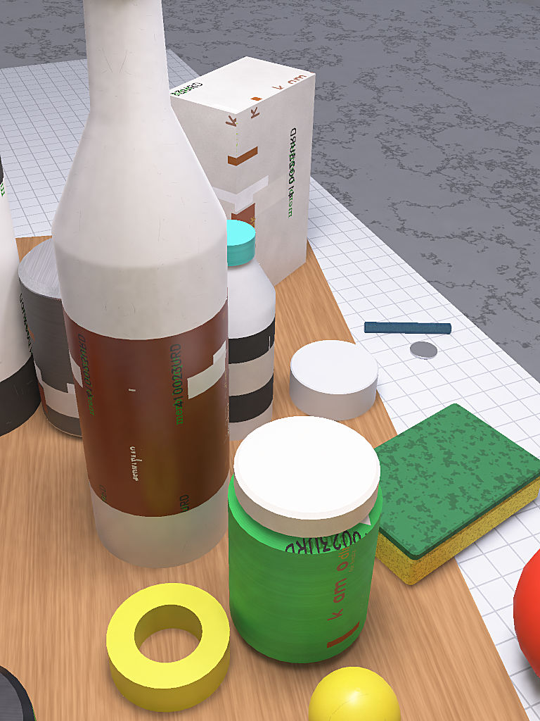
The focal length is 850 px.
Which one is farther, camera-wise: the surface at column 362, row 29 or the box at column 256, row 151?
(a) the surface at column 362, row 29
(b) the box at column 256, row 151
a
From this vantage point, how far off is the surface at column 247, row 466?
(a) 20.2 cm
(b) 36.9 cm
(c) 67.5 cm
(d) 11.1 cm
b
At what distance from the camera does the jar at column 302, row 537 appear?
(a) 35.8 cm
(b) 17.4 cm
a
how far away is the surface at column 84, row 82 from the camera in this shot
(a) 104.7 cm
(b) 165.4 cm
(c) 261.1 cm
a
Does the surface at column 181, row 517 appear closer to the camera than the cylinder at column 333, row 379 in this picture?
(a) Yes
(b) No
a
